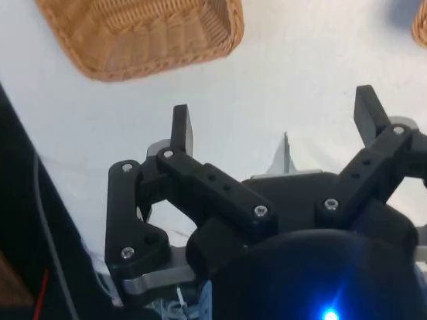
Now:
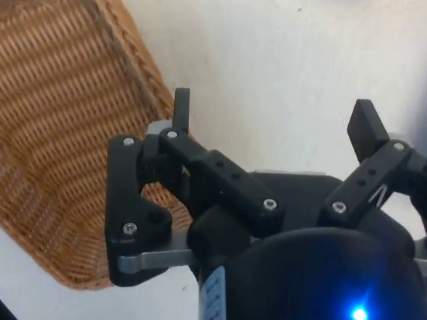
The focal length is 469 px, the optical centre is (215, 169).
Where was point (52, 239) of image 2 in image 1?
[74, 25]
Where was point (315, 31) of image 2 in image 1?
out of view
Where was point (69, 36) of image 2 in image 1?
out of view
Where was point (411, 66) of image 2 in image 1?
out of view
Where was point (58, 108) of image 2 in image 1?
out of view
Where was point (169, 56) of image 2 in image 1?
out of view
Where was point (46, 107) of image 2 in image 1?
out of view
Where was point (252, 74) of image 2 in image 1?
out of view
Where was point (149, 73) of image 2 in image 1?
out of view
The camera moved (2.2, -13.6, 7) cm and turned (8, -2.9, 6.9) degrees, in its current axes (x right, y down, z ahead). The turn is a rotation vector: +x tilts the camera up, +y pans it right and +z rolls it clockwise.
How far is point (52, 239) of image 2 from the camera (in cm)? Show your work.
In image 1: (74, 25)
Lens distortion: small
Corrected for the turn = (74, 25) rotated by (-8, 2.9, -6.9) degrees = (92, 111)
Shift in y = 111 - 239 = -128 px
Pixels from centre = 111 - 169 = -58 px
Depth = (focal length · move down - pixels from centre · move ahead) / shift = (469 · (-13.6) - (-58) · 7) / (-128) = (-6378.4 - (-406)) / (-128) = -5972.4 / (-128) = 46.7 cm
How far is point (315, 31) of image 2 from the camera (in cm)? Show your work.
In image 1: out of view, so can't triangulate
Estimated depth ≈ 39.1 cm
